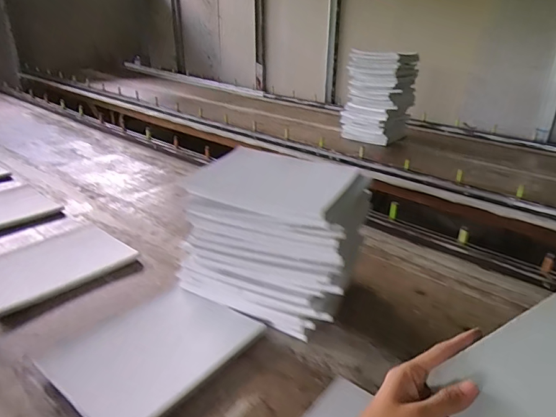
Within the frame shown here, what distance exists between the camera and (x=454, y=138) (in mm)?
1964

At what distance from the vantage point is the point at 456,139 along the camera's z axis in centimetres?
194.7

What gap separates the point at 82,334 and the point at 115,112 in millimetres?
2127

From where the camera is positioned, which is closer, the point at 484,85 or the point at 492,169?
the point at 492,169

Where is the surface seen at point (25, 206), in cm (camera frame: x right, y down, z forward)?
(-69.9, -0.6, 120.5)

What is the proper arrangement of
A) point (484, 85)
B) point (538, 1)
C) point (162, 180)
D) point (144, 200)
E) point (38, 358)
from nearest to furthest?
1. point (38, 358)
2. point (144, 200)
3. point (162, 180)
4. point (538, 1)
5. point (484, 85)

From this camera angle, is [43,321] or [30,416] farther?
[43,321]

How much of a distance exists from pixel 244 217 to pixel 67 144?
4.482ft

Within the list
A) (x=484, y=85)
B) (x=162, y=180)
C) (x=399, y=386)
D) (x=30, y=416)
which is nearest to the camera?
(x=399, y=386)

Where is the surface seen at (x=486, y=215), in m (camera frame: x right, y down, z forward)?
(0.639, 0.022, 1.169)

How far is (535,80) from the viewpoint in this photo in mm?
1972

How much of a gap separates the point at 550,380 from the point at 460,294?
0.531 m

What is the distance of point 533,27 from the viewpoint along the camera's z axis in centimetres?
191.4

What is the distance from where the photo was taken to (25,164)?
150.3 centimetres

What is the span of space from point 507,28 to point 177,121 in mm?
1796

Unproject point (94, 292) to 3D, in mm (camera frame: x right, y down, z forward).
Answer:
(-361, 168, 845)

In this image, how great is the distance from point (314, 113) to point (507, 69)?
3.635 ft

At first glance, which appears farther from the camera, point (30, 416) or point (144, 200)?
point (144, 200)

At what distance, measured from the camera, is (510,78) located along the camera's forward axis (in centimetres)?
204.5

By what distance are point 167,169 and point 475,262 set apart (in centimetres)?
106.0

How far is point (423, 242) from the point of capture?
997 mm

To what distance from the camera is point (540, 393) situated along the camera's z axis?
0.949 ft

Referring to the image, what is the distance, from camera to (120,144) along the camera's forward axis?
1.786 metres
